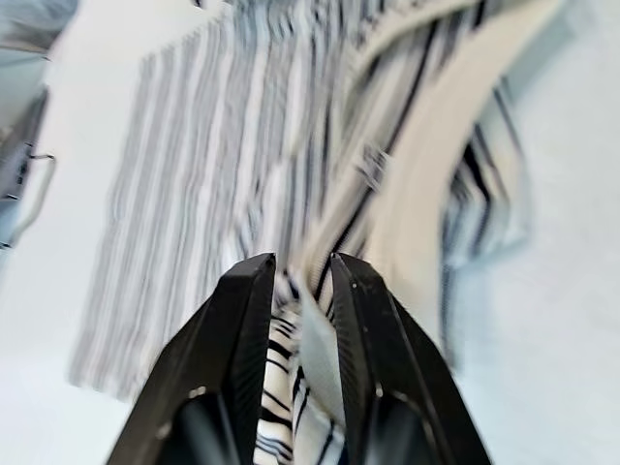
Operator: In this image, which is closer: pixel x=168, y=303 or pixel x=405, y=133?
[1] pixel x=168, y=303 [2] pixel x=405, y=133
Robot: 2
Operator: From the camera's point of view, is pixel x=462, y=363 or pixel x=138, y=252 farther away?
[1] pixel x=462, y=363 [2] pixel x=138, y=252
Robot: 2
Operator: Please give distance of pixel x=138, y=252 from pixel x=168, y=303.
[1] 4.2 centimetres [2] 7.3 centimetres [3] 2.4 centimetres
Robot: 2
Operator: Give me the depth of pixel x=159, y=60.
[1] 71.2 centimetres [2] 33.7 centimetres
Robot: 2
Operator: Find the distance between pixel x=220, y=227 and the camera.
[1] 21.4 centimetres [2] 39.2 centimetres [3] 131.6 centimetres [4] 71.8 centimetres
Robot: 1
